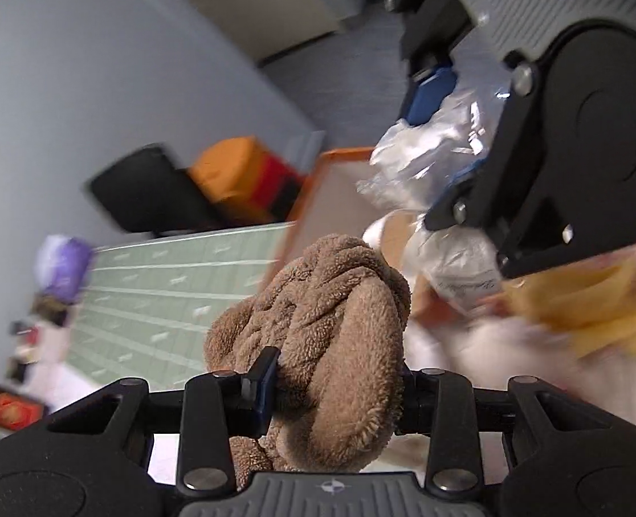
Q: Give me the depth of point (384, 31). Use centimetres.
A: 204.1 cm
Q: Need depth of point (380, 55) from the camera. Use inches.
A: 76.6 in
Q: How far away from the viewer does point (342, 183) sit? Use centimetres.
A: 36.8 cm
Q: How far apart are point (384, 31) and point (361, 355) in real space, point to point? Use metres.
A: 2.325 m
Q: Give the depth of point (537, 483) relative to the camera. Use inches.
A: 2.1 in
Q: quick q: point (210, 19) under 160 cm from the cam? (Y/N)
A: N
